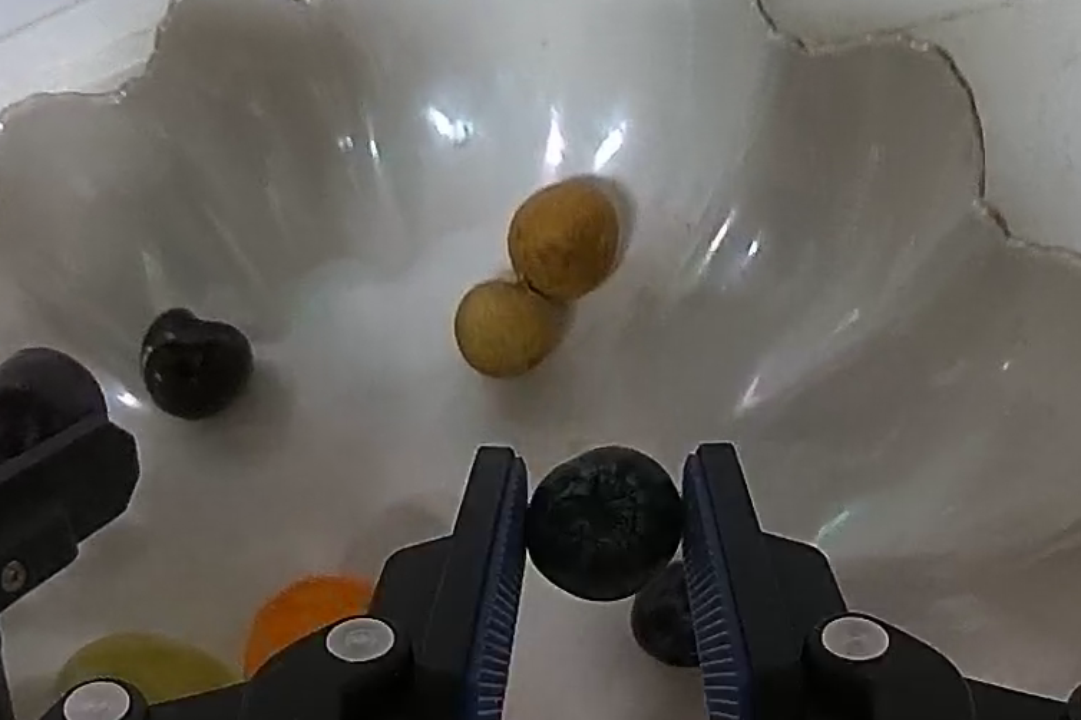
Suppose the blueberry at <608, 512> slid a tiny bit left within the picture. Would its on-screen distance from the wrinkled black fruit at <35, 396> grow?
No.
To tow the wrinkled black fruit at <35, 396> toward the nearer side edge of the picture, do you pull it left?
Yes.
